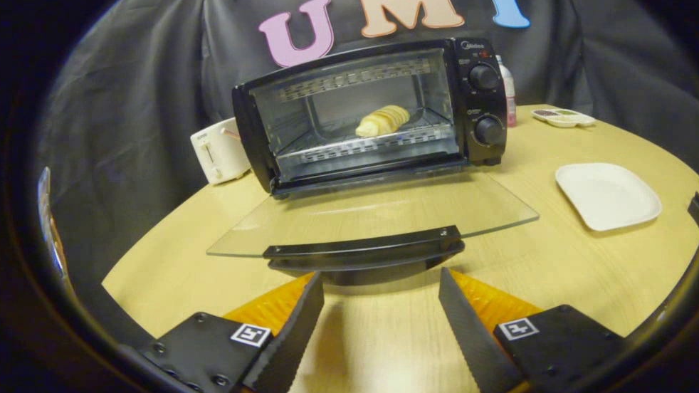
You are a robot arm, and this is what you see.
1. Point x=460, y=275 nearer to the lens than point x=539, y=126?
yes
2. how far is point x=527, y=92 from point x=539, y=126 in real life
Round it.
33 cm
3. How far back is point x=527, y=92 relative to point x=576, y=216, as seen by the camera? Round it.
41 cm
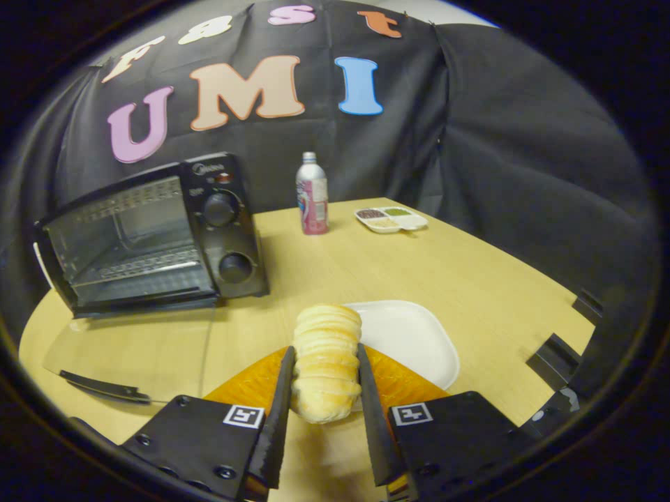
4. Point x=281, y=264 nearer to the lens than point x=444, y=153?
yes
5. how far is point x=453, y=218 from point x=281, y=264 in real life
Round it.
76 cm
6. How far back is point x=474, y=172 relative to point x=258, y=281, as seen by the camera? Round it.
43 cm
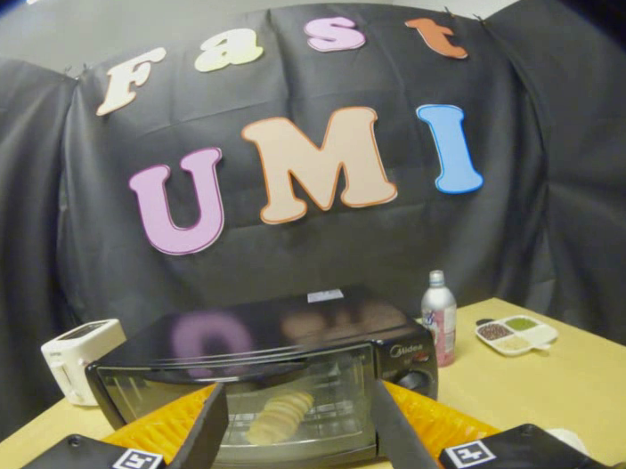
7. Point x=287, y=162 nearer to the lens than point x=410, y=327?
no
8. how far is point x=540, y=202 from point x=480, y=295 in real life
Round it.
43 cm
